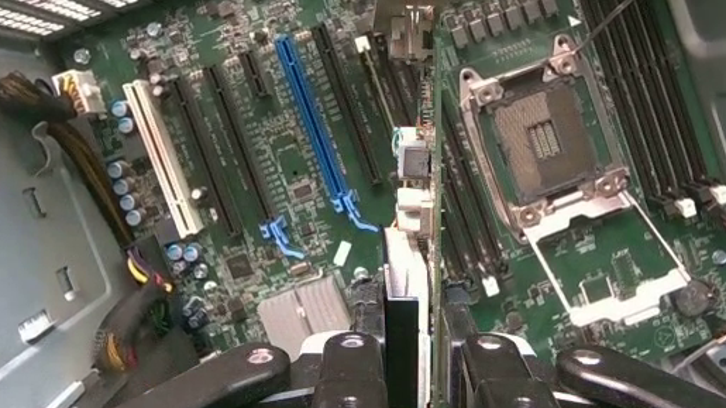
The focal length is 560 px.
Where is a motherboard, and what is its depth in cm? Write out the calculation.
Position in the image: (281, 108)
Edge pixels: (170, 265), (681, 59)
Size in pixels = √((681 - 170)² + (265 - 59)²) = 551 px
Actual size ≈ 30.5 cm
Distance = focal length × actual size / size in pixels = 560 × 30.5 / 551 = 31.0 cm
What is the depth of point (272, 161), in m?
0.304
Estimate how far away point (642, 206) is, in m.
0.312
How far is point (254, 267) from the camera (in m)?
0.306
